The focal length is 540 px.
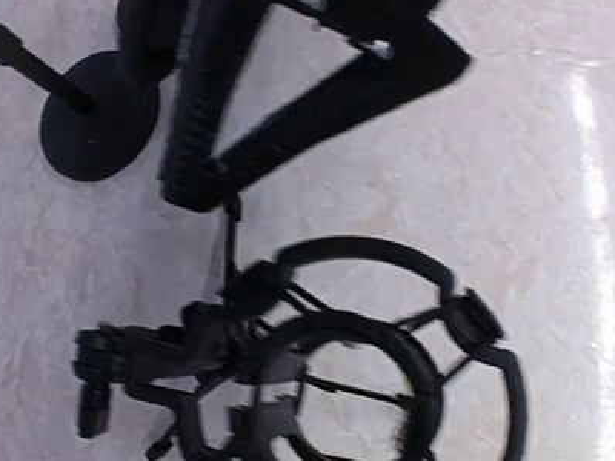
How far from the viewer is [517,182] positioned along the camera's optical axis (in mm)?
335

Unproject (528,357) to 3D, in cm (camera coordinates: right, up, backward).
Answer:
(13.6, -7.8, -31.0)

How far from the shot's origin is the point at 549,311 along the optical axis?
31.3 centimetres

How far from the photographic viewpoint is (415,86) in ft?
0.402

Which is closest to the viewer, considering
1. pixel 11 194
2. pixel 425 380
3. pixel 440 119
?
pixel 425 380

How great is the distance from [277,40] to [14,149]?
25.3 cm

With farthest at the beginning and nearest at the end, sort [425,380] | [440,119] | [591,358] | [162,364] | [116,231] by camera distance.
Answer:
[116,231] → [440,119] → [591,358] → [162,364] → [425,380]

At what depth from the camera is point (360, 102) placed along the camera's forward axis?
12.5cm

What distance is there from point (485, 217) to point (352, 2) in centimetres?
25.6

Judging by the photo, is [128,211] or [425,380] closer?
[425,380]

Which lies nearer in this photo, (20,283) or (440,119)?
(440,119)

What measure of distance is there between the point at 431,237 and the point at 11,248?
337 millimetres

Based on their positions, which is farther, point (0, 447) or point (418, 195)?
point (0, 447)

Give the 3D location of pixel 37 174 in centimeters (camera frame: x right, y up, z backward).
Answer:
(-23.0, 4.8, -42.3)

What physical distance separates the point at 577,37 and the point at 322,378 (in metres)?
0.301

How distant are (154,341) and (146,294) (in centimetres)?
22.6

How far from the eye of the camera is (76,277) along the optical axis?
39.2 centimetres

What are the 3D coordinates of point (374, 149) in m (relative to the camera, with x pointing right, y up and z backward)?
(0.045, 0.054, -0.361)

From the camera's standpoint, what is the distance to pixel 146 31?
147 mm

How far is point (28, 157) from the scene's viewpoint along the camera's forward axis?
43.0 cm

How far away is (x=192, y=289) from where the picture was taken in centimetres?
36.8

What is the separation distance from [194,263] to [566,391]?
0.261 meters

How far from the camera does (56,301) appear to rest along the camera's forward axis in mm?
392
